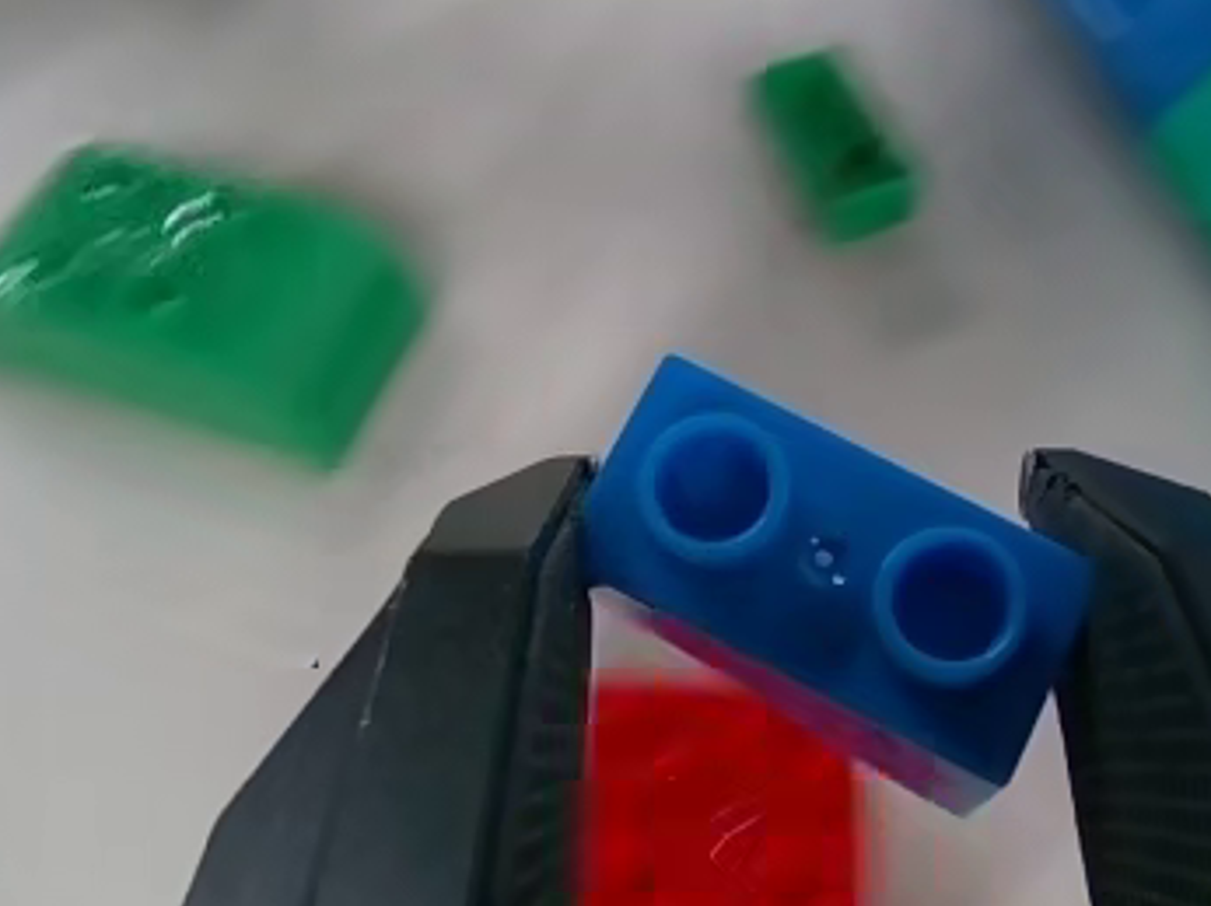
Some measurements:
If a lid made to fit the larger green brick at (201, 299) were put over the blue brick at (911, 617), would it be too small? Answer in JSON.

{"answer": "no"}

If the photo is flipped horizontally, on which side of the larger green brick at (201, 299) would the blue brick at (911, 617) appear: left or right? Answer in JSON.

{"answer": "left"}

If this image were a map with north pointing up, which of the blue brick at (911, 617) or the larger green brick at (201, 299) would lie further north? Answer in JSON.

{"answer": "the larger green brick"}

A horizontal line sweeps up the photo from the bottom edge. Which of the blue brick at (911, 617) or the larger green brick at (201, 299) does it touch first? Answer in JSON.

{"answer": "the blue brick"}

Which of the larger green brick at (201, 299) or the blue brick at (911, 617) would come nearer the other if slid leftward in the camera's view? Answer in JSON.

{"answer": "the blue brick"}

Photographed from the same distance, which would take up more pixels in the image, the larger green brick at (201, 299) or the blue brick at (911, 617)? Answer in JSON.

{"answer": "the larger green brick"}

